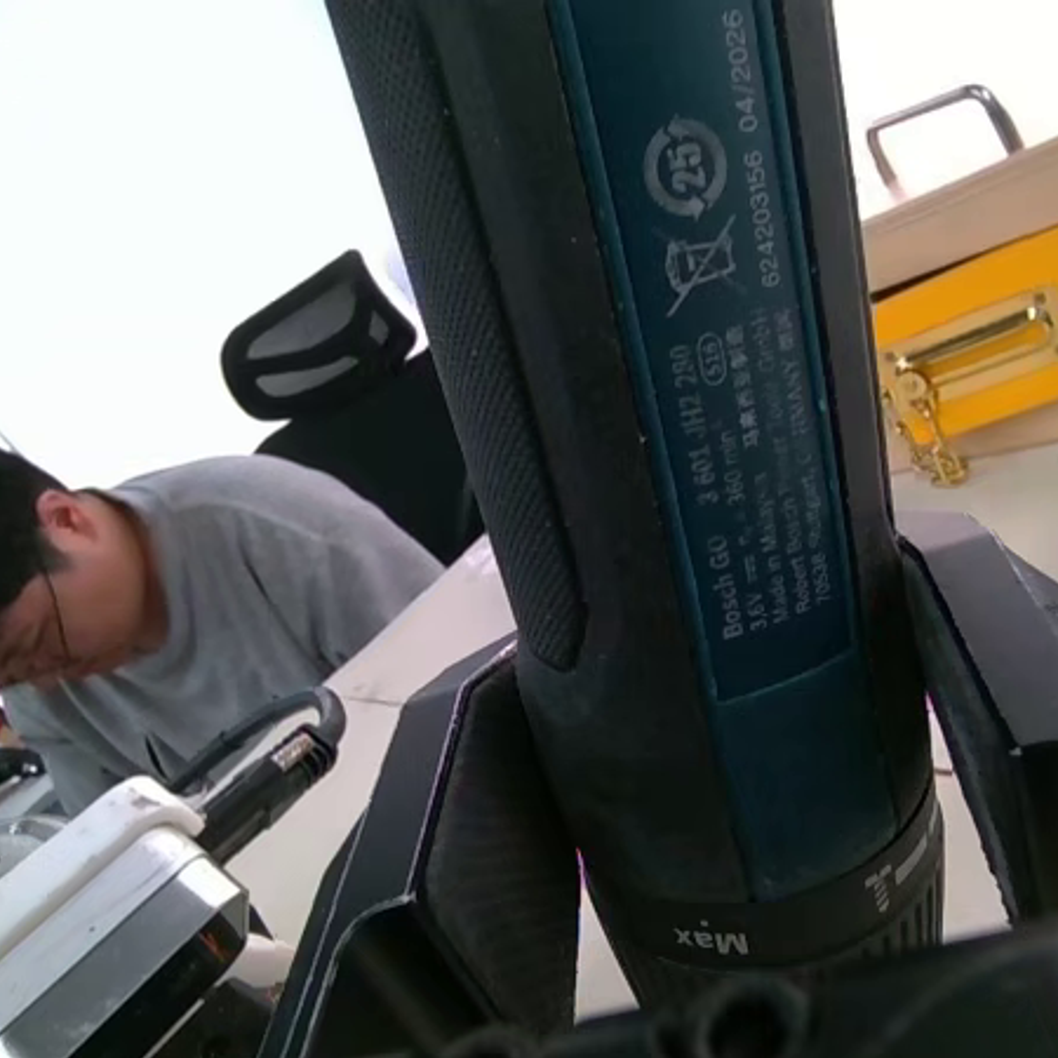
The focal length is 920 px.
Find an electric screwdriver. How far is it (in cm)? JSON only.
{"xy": [617, 186], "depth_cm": 5.7}
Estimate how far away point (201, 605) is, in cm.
85.9
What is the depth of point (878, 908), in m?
0.082
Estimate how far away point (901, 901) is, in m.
0.083
